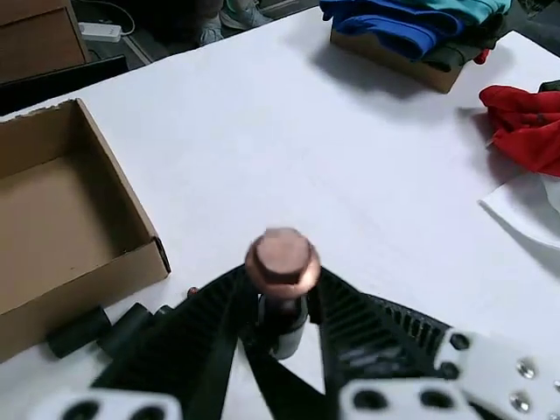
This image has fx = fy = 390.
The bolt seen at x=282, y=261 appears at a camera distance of 108 mm.
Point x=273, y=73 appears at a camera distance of 434 mm.
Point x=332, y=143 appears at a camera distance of 382 mm.
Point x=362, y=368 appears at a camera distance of 86 mm.
